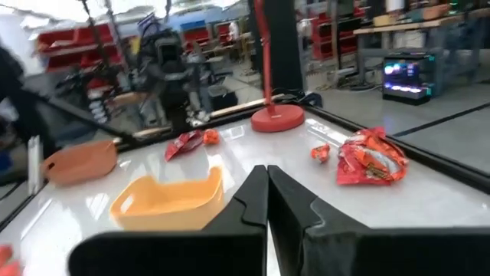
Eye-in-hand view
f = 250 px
Please determine the vector pointing from the gripper's fingertips to the red candy wrapper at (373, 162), with components in millimeters along the camera axes (x right, y down, z forward).
(185, 18, 267)
